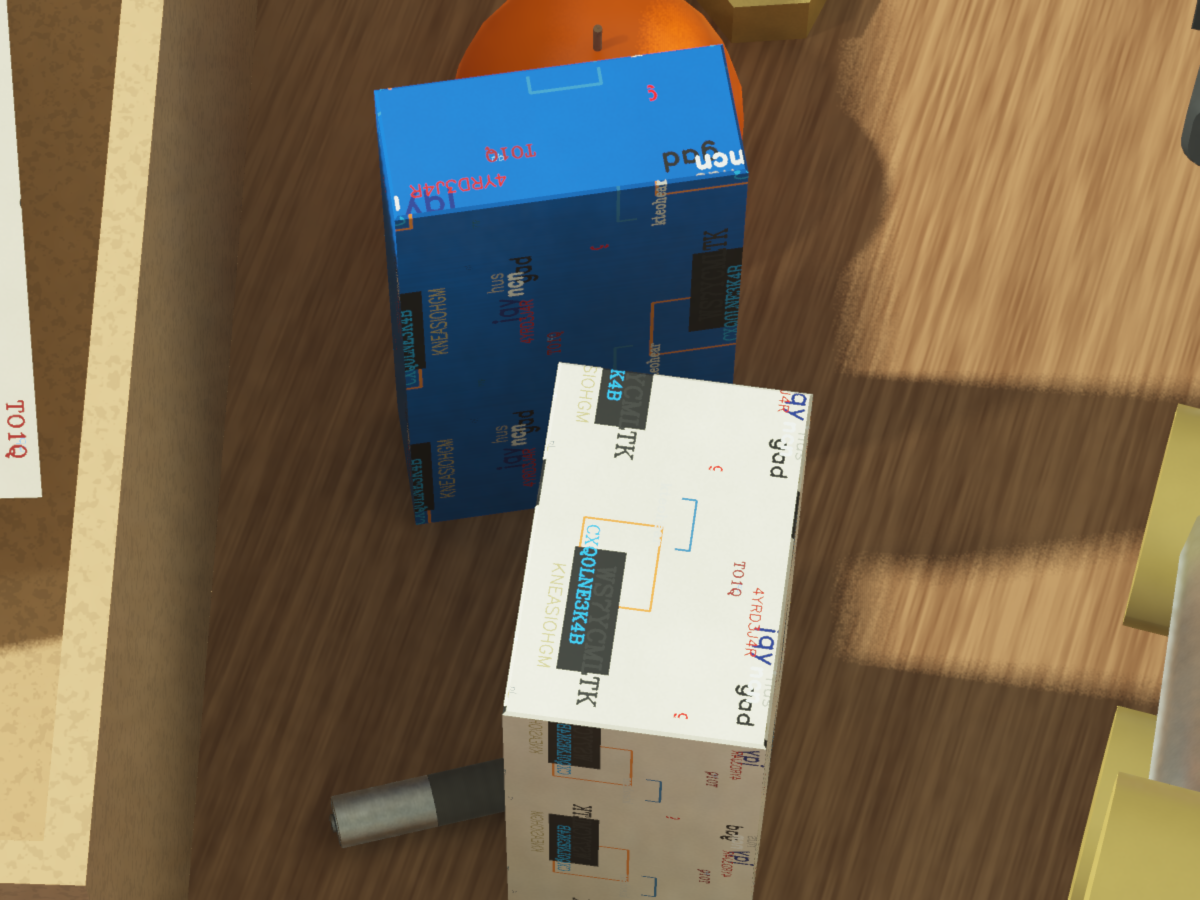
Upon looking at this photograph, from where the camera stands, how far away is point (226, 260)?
1264 millimetres

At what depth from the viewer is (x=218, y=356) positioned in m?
1.249

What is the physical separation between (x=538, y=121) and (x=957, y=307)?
0.714ft

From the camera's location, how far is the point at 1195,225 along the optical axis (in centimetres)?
130.5

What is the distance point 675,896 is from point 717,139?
19.7 centimetres

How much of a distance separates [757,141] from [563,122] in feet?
0.688

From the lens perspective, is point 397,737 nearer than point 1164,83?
Yes

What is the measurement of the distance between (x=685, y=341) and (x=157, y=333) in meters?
0.162

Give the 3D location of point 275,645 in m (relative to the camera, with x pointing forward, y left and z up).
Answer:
(1.244, 0.090, -0.054)

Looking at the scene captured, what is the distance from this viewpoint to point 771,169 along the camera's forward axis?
1312 millimetres

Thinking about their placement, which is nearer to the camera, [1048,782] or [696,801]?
[696,801]

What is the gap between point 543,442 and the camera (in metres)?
1.226

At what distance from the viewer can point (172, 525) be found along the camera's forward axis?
1.139m

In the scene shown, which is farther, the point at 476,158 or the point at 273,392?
the point at 273,392

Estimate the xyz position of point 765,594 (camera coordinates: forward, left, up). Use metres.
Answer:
(1.077, -0.040, -0.035)

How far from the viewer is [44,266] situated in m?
1.293

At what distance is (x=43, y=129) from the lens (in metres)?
1.313

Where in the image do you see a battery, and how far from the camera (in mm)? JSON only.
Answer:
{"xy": [418, 803], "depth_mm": 1209}
